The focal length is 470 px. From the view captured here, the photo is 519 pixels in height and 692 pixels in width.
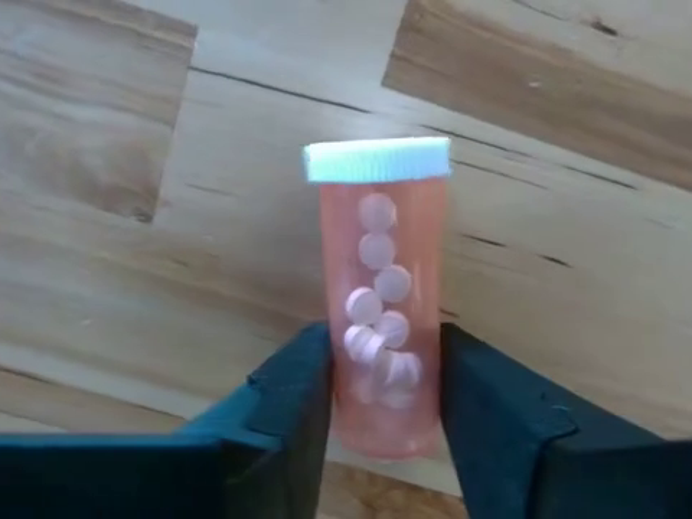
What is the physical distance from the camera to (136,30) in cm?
9.5

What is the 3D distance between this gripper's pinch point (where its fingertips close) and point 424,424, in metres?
0.021

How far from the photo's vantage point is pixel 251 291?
106 mm

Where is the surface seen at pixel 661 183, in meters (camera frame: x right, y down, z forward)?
(0.069, -0.017, 0.101)

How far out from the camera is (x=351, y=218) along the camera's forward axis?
88 mm

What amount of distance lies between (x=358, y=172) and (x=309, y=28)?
0.114 ft

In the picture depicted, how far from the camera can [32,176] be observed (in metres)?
0.101

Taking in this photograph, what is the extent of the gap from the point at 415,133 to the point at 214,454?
0.081 metres

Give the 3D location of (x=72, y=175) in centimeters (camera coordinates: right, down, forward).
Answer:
(-5.9, -1.8, 10.1)

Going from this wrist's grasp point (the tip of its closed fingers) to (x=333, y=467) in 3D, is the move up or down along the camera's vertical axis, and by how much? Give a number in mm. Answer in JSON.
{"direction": "down", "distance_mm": 31}

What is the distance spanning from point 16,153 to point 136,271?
0.116 ft

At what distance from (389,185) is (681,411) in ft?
0.305

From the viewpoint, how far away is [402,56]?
0.315ft

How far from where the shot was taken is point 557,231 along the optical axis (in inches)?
4.05

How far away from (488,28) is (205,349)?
0.093 metres

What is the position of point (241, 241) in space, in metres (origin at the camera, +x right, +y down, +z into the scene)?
(-0.023, -0.004, 0.104)

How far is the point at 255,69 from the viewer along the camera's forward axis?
97 millimetres

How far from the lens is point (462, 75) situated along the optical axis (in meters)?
0.097

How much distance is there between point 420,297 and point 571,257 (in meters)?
0.040

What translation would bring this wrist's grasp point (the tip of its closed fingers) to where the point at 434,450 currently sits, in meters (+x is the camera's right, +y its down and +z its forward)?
(0.011, 0.027, 0.004)

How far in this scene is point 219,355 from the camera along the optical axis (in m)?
0.109

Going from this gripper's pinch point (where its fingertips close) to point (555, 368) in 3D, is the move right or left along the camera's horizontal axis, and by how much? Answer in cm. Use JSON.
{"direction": "right", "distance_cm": 3.9}
